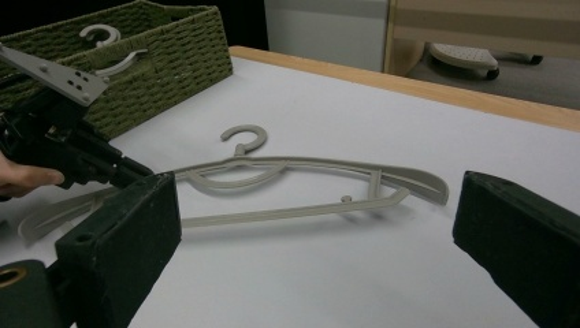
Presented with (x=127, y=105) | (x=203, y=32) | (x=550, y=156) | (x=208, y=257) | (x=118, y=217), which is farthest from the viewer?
(x=203, y=32)

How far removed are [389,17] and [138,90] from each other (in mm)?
1314

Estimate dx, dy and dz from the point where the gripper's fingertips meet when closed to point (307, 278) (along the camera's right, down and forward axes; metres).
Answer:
(0.005, 0.087, 0.130)

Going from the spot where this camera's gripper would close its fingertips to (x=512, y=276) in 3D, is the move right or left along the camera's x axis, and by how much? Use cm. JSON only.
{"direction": "right", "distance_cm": 4.8}

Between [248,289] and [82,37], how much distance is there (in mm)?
606

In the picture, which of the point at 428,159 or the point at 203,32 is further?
the point at 203,32

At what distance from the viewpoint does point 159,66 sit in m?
0.458

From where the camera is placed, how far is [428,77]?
1740 mm

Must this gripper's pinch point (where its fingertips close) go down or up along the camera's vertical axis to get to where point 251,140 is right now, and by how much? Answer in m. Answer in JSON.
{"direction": "up", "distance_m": 0.039}

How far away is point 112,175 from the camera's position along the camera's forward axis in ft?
1.025

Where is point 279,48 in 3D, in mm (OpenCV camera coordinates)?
(-60, -700, 1801)

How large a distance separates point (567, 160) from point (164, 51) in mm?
535

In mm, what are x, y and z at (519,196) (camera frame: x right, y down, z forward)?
(58, 8, 75)

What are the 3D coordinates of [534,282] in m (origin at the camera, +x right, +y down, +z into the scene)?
(0.058, 0.028, 0.070)

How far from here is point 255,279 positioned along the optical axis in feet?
0.810

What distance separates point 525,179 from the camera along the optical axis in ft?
0.976

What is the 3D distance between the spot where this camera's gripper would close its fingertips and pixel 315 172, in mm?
228

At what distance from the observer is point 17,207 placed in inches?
13.61

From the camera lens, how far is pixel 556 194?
0.279 meters

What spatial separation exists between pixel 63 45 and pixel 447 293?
71.8 cm

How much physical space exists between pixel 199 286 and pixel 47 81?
8.64 inches

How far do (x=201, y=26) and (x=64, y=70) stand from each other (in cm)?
26.8

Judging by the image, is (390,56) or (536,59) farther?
(536,59)

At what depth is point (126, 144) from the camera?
42.3cm

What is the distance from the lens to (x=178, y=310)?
233mm

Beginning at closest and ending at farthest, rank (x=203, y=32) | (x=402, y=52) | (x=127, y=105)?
(x=127, y=105) → (x=203, y=32) → (x=402, y=52)

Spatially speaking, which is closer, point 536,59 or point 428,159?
point 428,159
